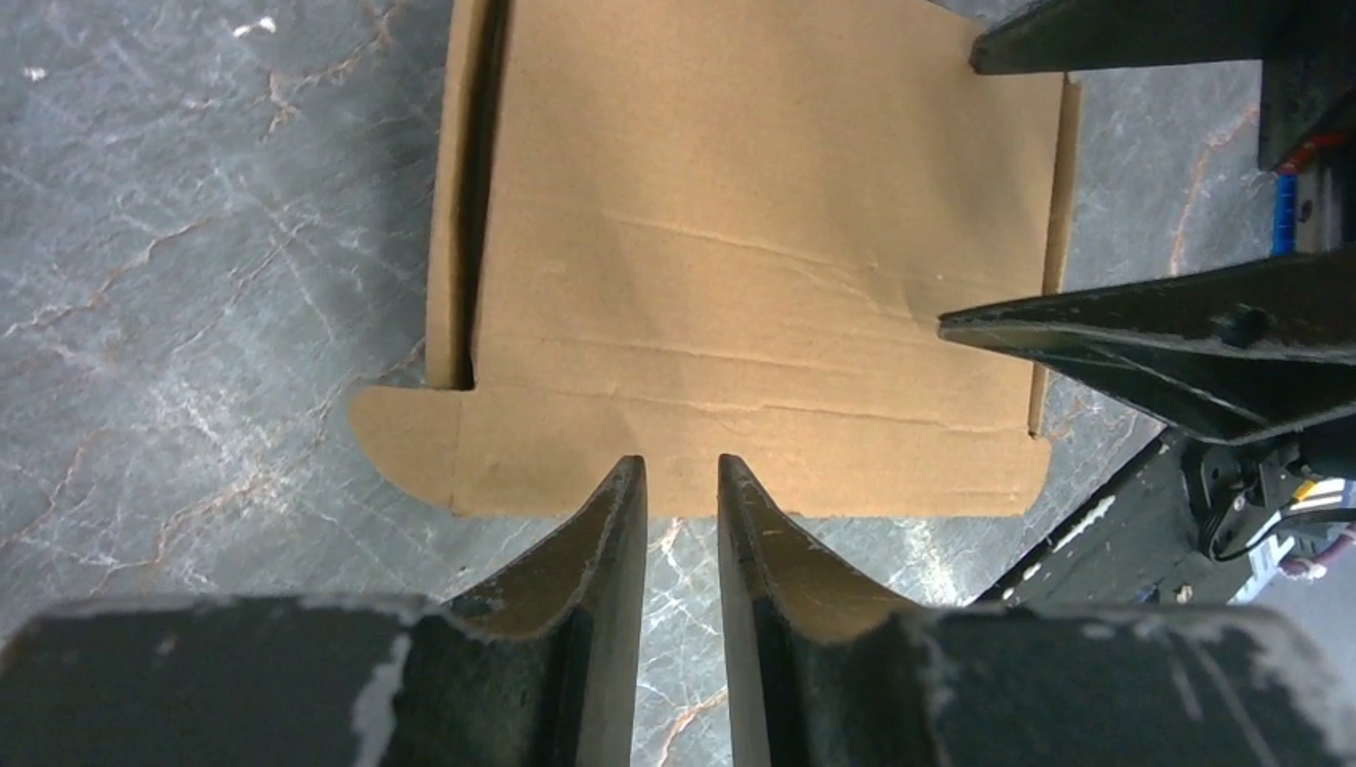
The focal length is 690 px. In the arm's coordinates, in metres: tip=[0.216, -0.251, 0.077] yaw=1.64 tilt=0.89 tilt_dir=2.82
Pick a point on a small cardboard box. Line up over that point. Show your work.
Small cardboard box: pixel (745, 182)
Going straight down, the gripper lands at: (631, 450)
Gap right in the picture ≈ 0.034 m
Gap up in the picture ≈ 0.070 m
Picture right, in the arm's axes = (cos(yaw), sin(yaw)) = (cos(1.64), sin(1.64)) = (-0.069, 0.998)
Picture up, in the arm's axes = (-sin(yaw), cos(yaw)) = (-0.998, -0.069)
Move = gap right × picture right + gap up × picture up = 0.034 × (-0.069, 0.998) + 0.070 × (-0.998, -0.069) = (-0.072, 0.029) m
New position = tip + move = (0.216, -0.251) + (-0.072, 0.029) = (0.144, -0.222) m
Length of the move = √((-0.072)² + 0.029²) = 0.078 m
Already lined up (within 0.02 m)? 0.078 ≥ 0.02, so no
